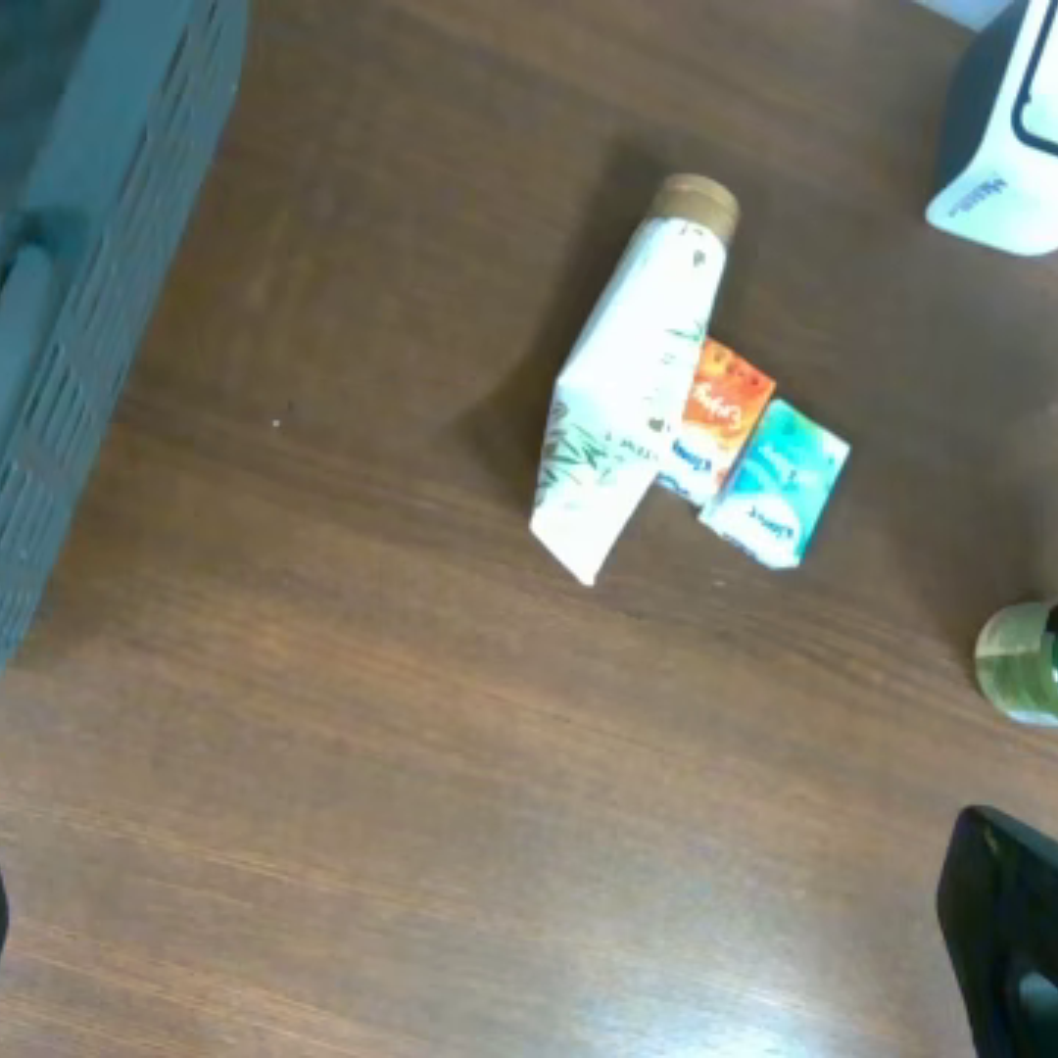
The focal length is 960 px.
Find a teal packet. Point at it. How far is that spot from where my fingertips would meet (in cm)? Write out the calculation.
Where the fingertips would meet: pixel (470, 869), depth ≈ 9.5 cm
Teal packet: pixel (765, 509), depth ≈ 48.8 cm
Forward = object depth − fingertip depth = 48.8 − 9.5 = 39.3 cm
Right of the fingertips ≈ 14.7 cm
Down from the fingertips ≈ -4.5 cm
Total distance = √(forward² + right² + down²) = √(39.3² + 14.7² + (-4.5)²) = 42.2 cm
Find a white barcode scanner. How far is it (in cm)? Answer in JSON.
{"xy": [1053, 83], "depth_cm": 51.0}
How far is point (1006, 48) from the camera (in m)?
0.524
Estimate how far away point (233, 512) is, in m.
0.461
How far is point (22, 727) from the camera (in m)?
0.428
